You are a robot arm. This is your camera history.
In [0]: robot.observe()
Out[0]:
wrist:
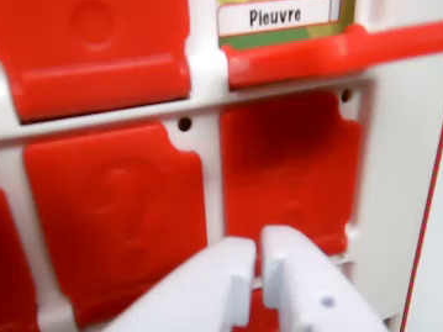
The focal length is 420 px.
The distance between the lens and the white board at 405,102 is 8.3cm.
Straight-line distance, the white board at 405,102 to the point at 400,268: 4.1cm.
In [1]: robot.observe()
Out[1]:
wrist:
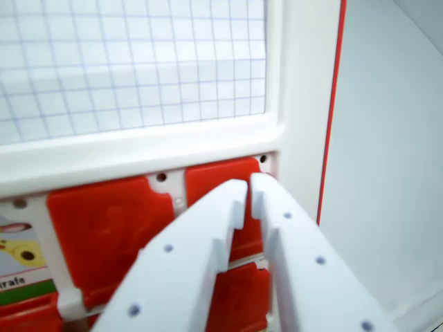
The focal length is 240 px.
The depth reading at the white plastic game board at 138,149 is 6.1cm.
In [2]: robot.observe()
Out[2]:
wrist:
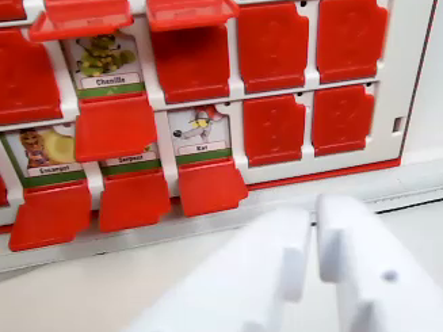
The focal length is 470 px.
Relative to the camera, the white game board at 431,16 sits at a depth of 18.0cm.
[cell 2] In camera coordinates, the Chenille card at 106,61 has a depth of 17.9cm.
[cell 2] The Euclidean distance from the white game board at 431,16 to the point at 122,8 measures 11.9cm.
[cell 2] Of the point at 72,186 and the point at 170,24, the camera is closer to the point at 170,24.
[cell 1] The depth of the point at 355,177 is 13.2cm.
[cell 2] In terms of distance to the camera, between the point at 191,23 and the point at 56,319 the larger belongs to the point at 56,319.
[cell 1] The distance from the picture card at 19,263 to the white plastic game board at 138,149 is 4.5cm.
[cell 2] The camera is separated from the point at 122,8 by 14.7cm.
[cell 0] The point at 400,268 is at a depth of 10.1cm.
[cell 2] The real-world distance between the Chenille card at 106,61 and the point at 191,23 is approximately 5.7cm.
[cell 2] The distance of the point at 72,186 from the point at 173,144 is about 4.6cm.
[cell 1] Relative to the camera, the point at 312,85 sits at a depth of 7.2cm.
